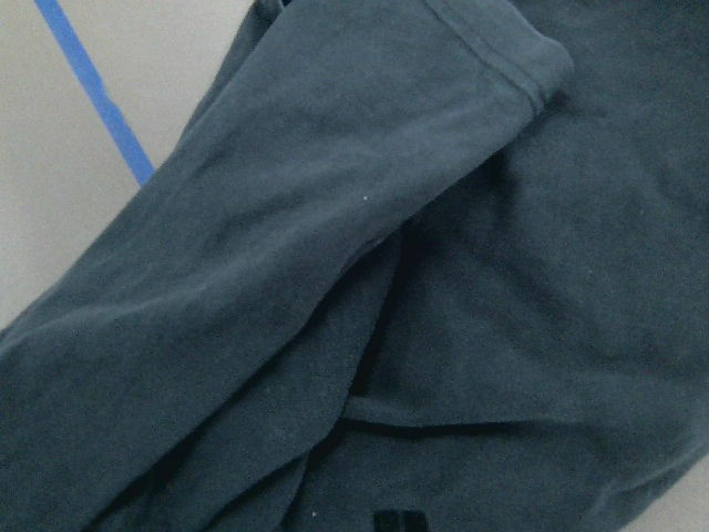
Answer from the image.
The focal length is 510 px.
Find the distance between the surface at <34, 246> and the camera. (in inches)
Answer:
~9.4 in
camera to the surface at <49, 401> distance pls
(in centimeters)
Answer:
~16.1 cm
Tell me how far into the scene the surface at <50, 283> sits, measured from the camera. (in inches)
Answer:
~9.4 in
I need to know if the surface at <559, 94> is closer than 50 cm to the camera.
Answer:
yes
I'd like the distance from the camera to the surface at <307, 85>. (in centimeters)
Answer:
~19.5 cm
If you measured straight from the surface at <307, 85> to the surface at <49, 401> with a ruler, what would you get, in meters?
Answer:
~0.140 m
